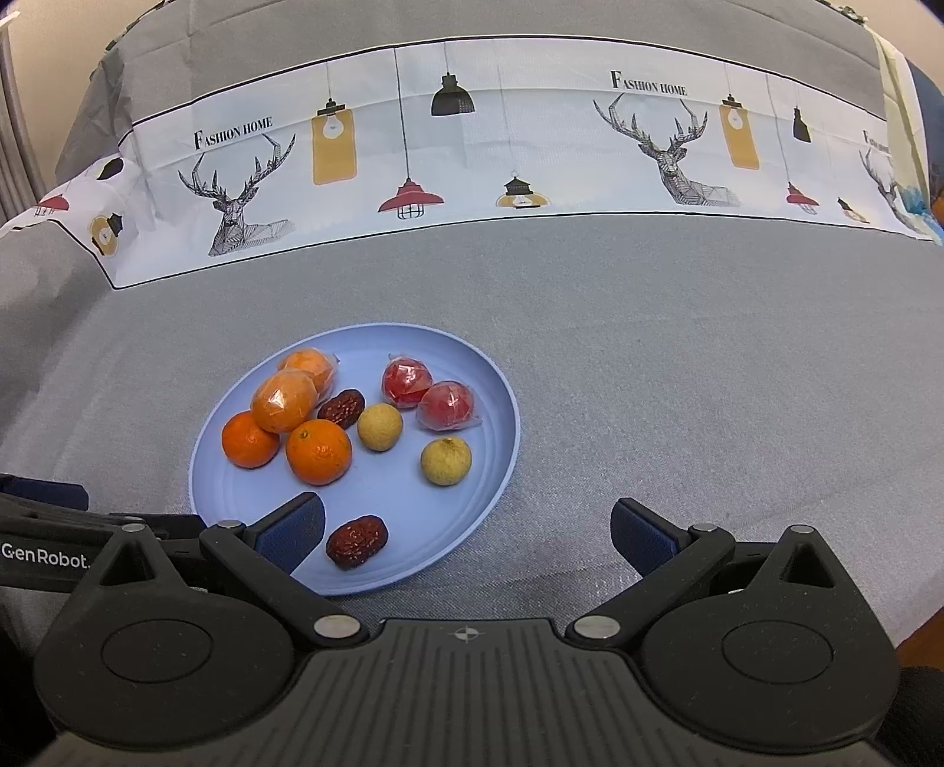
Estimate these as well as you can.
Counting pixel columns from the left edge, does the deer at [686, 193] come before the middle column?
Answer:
no
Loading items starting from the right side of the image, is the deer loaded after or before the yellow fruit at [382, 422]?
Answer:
before
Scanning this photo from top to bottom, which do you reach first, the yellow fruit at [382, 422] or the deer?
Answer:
the deer
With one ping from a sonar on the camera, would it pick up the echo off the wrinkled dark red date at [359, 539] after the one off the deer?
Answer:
no
